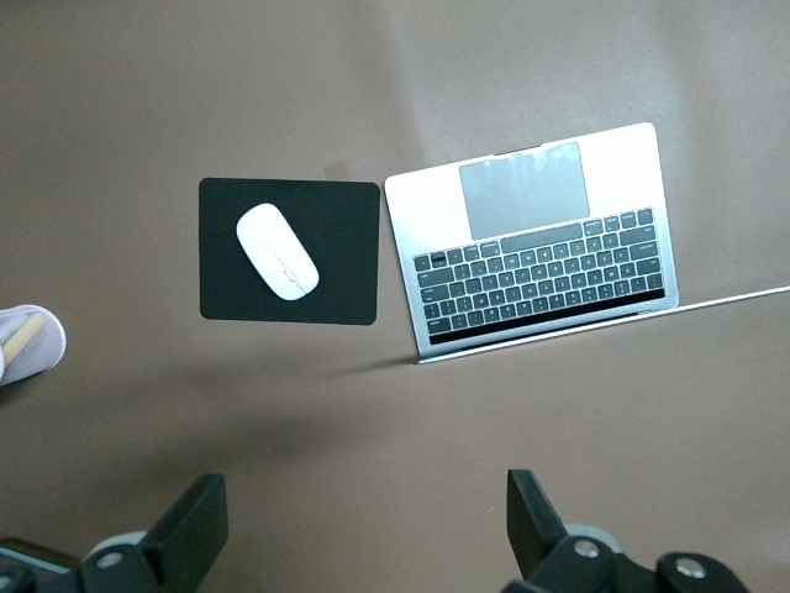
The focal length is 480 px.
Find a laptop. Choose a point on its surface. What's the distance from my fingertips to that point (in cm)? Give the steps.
Where the fingertips would meet: pixel (368, 482), depth ~ 16.4 cm
Laptop: pixel (541, 241), depth ~ 53.4 cm
Ahead = object depth - fingertip depth = 53.4 - 16.4 = 37.0 cm
Right of the fingertips ~ 16.9 cm
Down from the fingertips ~ -13.0 cm
Distance = sqrt(ahead**2 + right**2 + down**2) = sqrt(37.0**2 + 16.9**2 + (-13.0)**2) = 42.7 cm
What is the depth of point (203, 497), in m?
0.13
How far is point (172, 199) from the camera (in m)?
0.54
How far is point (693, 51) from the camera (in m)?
0.51
